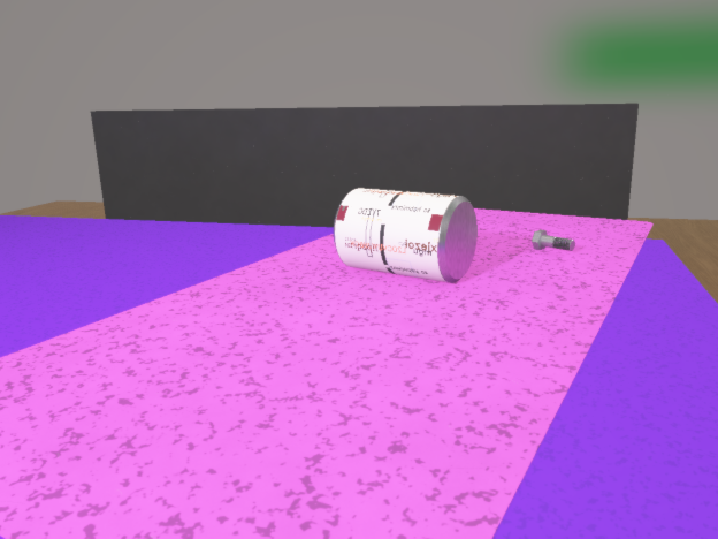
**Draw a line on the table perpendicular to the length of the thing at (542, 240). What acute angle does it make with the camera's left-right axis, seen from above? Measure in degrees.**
44 deg

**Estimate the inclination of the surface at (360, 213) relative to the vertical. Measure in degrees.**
35 deg

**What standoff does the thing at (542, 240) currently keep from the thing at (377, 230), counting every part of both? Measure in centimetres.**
10.2 cm

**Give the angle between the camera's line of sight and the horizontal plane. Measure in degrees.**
16 deg

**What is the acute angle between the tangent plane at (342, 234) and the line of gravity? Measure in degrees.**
4 deg

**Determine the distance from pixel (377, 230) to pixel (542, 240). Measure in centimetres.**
19.8 cm

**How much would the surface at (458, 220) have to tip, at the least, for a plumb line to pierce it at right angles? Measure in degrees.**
90 deg

